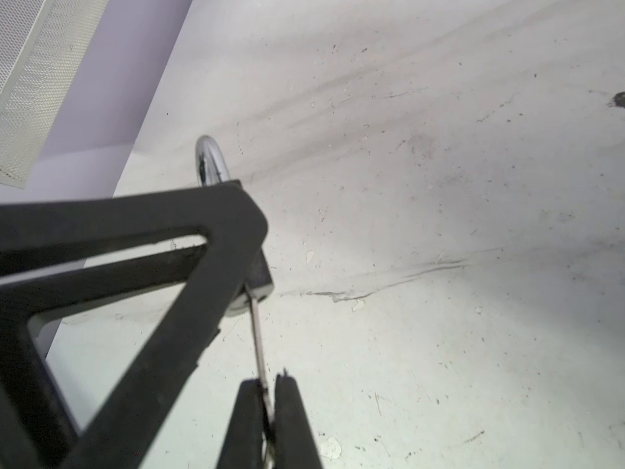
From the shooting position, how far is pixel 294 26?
0.36 meters

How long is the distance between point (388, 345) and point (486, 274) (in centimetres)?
7.7

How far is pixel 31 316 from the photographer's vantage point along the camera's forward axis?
82mm

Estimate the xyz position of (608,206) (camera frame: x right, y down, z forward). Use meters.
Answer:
(0.166, -0.016, 0.215)

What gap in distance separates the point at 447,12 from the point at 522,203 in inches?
6.55

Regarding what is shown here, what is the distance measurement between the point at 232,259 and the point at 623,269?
8.92 inches

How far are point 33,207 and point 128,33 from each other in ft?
1.77

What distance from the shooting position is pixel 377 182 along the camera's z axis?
0.28 metres

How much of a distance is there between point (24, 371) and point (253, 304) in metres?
0.06

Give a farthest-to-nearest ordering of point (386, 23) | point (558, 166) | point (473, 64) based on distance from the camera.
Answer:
point (386, 23) → point (473, 64) → point (558, 166)

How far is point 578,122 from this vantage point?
9.07 inches

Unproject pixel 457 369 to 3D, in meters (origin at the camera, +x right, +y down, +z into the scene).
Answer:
(0.087, 0.077, 0.228)

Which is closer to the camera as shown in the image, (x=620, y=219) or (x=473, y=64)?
(x=620, y=219)

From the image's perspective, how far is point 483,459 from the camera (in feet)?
0.70

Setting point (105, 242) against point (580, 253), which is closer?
point (105, 242)

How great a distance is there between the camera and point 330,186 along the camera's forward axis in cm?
29.7

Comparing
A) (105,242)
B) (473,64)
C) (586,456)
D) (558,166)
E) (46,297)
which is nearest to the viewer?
(105,242)

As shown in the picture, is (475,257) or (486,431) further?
(475,257)

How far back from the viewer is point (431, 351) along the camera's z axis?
236 millimetres

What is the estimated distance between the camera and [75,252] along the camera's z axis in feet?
0.19

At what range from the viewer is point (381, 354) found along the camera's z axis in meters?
0.25

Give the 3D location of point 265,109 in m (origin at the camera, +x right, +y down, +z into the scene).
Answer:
(-0.053, -0.130, 0.354)

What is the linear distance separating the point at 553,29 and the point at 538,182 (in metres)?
0.11
